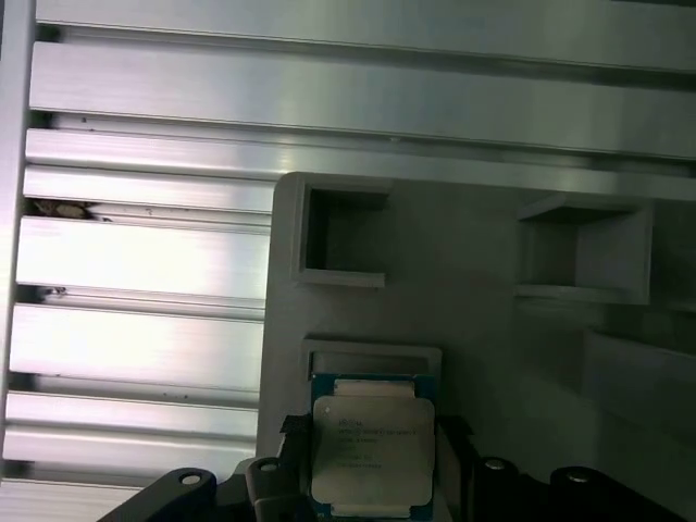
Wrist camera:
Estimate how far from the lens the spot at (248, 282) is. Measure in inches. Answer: That's 7.6 in.
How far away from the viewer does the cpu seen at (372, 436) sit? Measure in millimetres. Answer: Approximately 145 mm.
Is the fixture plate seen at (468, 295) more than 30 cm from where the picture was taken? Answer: Nope
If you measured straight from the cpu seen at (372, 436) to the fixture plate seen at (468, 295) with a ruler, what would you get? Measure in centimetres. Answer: About 7.7 cm.
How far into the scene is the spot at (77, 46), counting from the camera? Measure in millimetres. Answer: It's 194 mm away.
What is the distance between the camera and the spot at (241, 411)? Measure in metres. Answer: I'd say 0.194 m.
